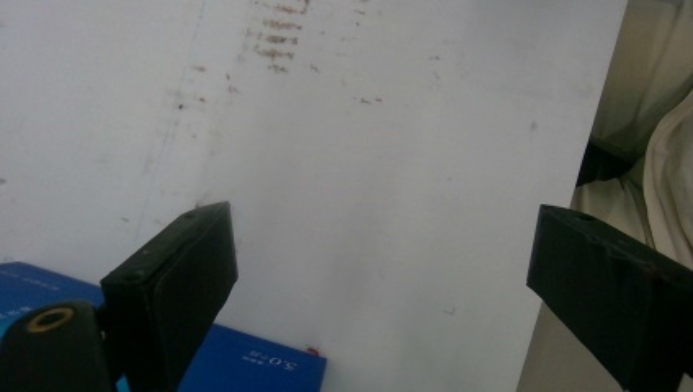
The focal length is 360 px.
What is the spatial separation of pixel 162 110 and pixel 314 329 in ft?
0.655

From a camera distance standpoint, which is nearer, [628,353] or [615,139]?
[628,353]

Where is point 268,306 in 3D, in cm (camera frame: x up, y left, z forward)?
(-8.1, 5.7, 26.0)

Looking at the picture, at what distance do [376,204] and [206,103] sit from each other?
0.486ft

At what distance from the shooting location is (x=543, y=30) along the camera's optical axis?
256mm

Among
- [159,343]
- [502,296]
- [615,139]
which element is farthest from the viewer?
[615,139]

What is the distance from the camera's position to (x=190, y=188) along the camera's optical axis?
10.43 inches

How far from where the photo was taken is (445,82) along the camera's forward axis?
258 mm

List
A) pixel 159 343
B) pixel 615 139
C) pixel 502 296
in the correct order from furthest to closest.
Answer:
pixel 615 139
pixel 502 296
pixel 159 343

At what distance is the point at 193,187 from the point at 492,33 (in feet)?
0.814

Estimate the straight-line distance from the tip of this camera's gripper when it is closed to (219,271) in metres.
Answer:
0.050

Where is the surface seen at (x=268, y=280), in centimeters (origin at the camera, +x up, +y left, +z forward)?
(-6.1, 5.7, 26.1)

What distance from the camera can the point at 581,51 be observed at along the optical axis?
10.04 inches

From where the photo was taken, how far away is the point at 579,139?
0.254 meters

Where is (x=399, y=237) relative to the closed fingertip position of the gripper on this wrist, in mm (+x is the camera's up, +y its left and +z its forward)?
(-22, -29, 144)

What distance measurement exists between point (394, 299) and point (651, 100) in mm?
360

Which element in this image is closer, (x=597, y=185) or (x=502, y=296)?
(x=502, y=296)

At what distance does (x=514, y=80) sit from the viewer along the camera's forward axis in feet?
0.841

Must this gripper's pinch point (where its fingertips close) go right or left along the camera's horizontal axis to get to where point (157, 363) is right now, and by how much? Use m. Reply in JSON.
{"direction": "left", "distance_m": 0.043}

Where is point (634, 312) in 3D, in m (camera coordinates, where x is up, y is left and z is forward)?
(-0.021, -0.052, 0.064)

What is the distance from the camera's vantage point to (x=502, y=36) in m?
0.257

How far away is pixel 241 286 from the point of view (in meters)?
0.262

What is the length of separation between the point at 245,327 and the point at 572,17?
329mm

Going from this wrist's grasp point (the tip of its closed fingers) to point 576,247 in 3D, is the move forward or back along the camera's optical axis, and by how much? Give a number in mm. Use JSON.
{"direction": "back", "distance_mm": 35}

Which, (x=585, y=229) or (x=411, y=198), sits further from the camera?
(x=411, y=198)

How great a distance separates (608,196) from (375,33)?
1.099 feet

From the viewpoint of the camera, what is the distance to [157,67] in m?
0.268
